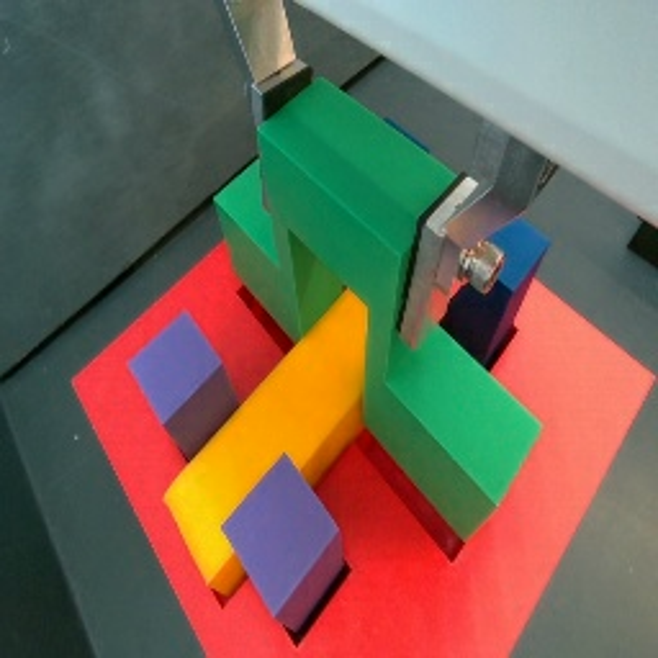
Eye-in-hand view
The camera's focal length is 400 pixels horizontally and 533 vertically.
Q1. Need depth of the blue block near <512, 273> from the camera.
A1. It's about 0.175 m away.

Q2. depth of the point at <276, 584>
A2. 0.132 m, roughly.

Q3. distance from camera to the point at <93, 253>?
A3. Roughly 0.318 m from the viewpoint.

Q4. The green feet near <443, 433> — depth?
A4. I'd say 0.149 m.

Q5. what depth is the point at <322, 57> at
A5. Its depth is about 0.393 m.

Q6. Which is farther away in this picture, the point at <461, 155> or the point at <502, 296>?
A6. The point at <461, 155> is the more distant one.

